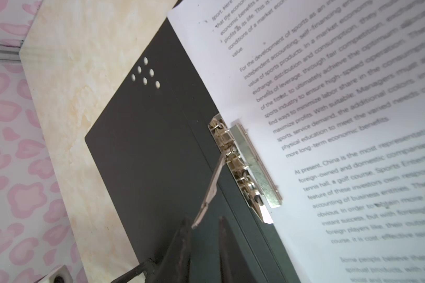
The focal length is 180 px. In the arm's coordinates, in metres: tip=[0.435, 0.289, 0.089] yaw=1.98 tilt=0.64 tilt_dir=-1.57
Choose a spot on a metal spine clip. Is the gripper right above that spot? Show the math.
Metal spine clip: at (247, 168)
Where the gripper would land: (248, 170)
Error right in the picture ≈ -0.001 m
Error up in the picture ≈ 0.003 m
Picture right, in the arm's axes = (cos(yaw), sin(yaw)) = (cos(1.98), sin(1.98)) = (-0.398, 0.917)
Picture up, in the arm's axes = (-sin(yaw), cos(yaw)) = (-0.917, -0.398)
Move = error right × picture right + error up × picture up = -0.001 × (-0.398, 0.917) + 0.003 × (-0.917, -0.398) = (-0.002, -0.002) m
Target = tip + move = (0.435, 0.289) + (-0.002, -0.002) = (0.433, 0.287) m
Length of the move = √((-0.002)² + (-0.002)²) = 0.003 m
Lined up (within 0.02 m)? 0.003 < 0.02, so yes
